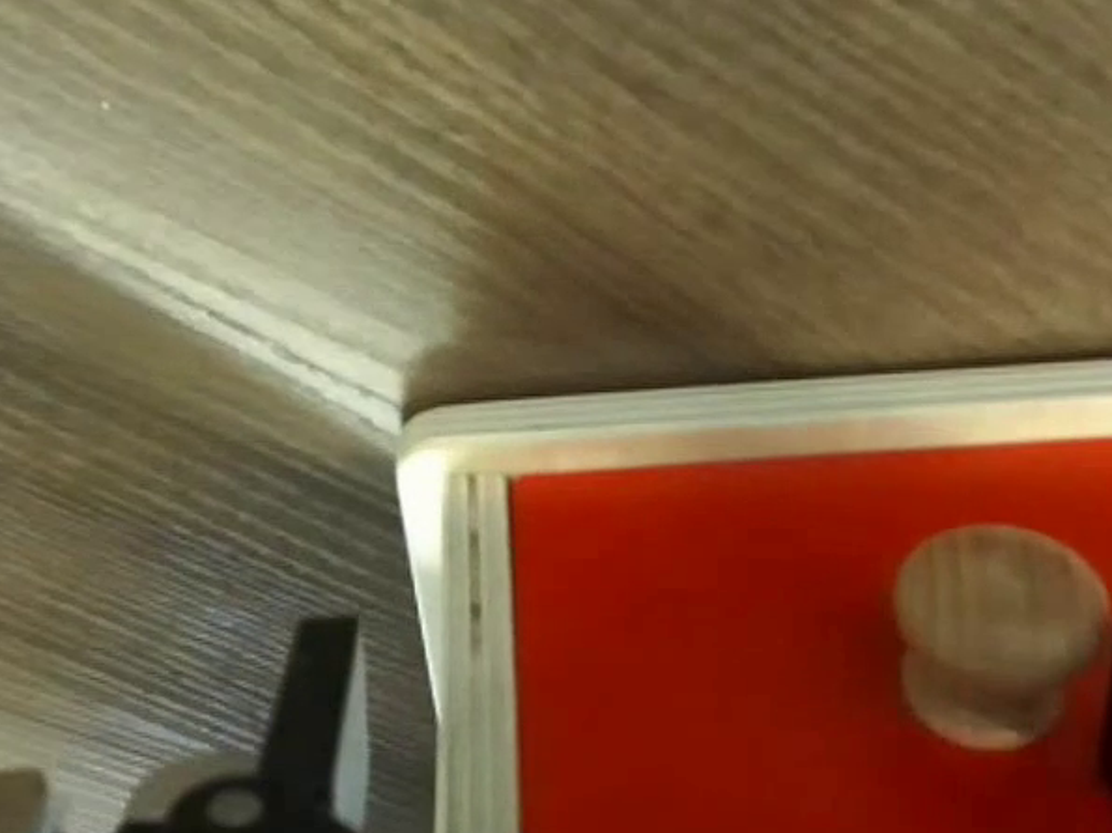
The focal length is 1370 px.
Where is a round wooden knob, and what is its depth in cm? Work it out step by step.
Pixel: (1000, 635)
Endpoints: (925, 728), (1048, 536)
Apparent span = √((1048 − 925)² + (728 − 536)²) = 228 px
Real span ≈ 2.8 cm
Depth = focal length × real span ÷ apparent span = 1370 × 2.8 ÷ 228 = 16.8 cm
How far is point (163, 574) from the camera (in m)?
0.243
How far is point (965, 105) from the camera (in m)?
0.181
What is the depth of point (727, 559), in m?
0.191
